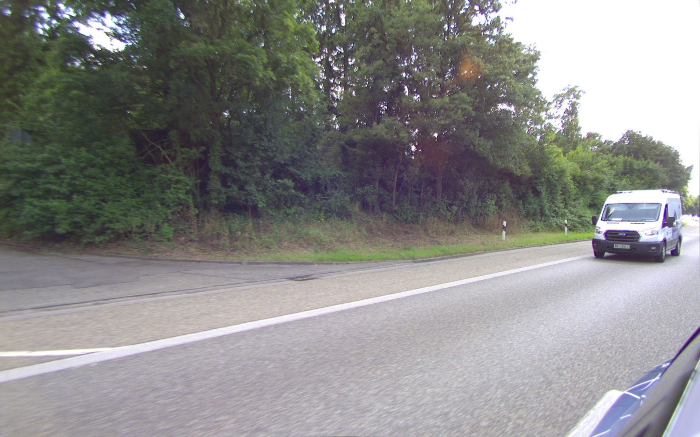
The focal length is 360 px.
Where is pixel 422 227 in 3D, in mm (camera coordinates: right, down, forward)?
(3612, 584, 17019)

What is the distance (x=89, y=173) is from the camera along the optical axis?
939 centimetres

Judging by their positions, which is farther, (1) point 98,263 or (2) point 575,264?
(2) point 575,264

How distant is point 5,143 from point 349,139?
11.5 metres

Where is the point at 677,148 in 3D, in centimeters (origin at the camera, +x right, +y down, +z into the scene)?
(6707, -1292, 7312)

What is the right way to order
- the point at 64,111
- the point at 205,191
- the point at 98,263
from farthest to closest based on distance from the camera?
the point at 205,191 → the point at 64,111 → the point at 98,263

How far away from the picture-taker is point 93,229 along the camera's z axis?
30.4ft

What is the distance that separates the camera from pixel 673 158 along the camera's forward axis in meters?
65.8

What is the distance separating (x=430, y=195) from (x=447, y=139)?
4.50 metres

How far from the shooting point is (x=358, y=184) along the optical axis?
54.4 ft

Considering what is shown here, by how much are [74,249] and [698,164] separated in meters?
99.8

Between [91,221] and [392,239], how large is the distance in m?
10.2

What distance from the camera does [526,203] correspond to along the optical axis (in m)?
25.9

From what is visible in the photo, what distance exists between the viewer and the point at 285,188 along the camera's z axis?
1278cm

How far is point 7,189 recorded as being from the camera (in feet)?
30.5

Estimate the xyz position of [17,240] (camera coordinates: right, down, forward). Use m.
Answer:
(-8.86, 0.69, 9.77)

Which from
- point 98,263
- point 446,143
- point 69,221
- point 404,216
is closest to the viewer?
point 98,263

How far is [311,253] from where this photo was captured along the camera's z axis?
453 inches

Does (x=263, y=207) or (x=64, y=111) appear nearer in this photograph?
(x=64, y=111)

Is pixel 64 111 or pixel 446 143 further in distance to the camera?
pixel 446 143

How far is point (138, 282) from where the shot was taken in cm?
729

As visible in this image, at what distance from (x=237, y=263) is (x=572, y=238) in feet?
65.6

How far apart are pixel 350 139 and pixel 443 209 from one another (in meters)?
5.90
